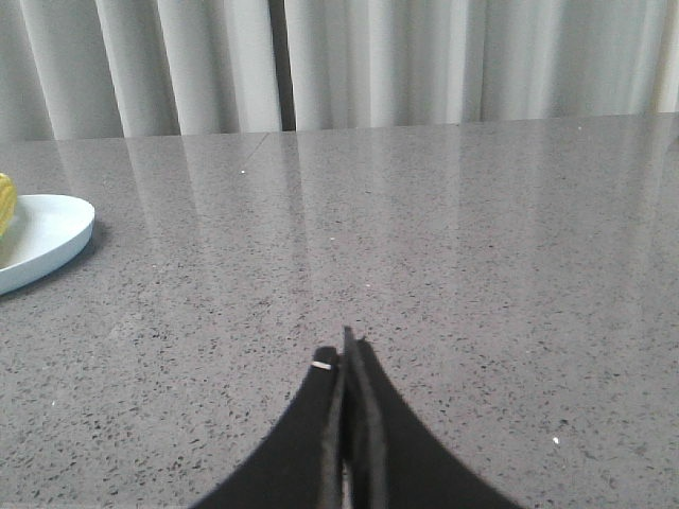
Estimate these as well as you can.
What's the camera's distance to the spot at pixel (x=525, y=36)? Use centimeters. Roughly 70.6 cm from the viewpoint.
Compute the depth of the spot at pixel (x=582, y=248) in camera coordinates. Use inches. I'd estimate 14.4 in.
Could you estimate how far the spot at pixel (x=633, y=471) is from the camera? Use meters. That's 0.197 m.
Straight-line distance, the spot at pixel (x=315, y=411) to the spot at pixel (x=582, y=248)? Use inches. About 13.1 in.
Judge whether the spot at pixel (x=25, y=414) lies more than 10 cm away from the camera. Yes.
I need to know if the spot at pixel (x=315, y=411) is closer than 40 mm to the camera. No.
